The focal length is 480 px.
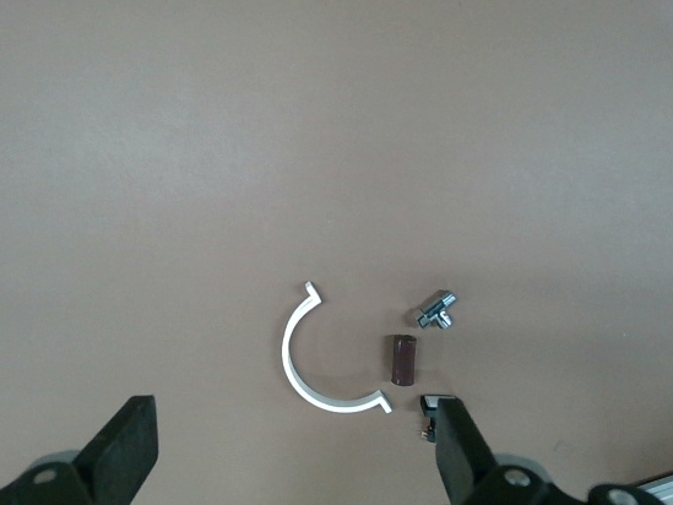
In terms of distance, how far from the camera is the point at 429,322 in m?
0.616

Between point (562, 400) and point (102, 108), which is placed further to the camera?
point (562, 400)

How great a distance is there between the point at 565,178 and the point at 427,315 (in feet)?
0.835

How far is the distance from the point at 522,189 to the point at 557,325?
190 millimetres

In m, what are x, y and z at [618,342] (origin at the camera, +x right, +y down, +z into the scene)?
(0.382, 0.122, 0.650)

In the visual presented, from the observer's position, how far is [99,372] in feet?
2.050

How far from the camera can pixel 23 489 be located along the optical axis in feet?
0.329

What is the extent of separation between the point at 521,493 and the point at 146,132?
1.966ft

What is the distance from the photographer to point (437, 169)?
613 millimetres

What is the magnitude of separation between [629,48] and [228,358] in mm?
655

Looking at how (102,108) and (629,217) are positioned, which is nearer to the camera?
(102,108)

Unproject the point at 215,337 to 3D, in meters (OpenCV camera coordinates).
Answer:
(-0.161, 0.112, 0.626)

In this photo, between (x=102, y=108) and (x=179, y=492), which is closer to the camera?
(x=102, y=108)

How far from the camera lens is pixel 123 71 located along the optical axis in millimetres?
581

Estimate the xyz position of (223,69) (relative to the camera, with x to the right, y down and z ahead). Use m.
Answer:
(-0.141, -0.230, 0.587)

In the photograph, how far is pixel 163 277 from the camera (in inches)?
24.17

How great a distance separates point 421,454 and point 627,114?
0.525m

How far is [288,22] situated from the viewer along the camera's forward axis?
584mm

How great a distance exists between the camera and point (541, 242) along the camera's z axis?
2.065ft

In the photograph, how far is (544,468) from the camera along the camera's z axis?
66.6cm

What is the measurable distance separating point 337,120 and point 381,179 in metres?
0.093
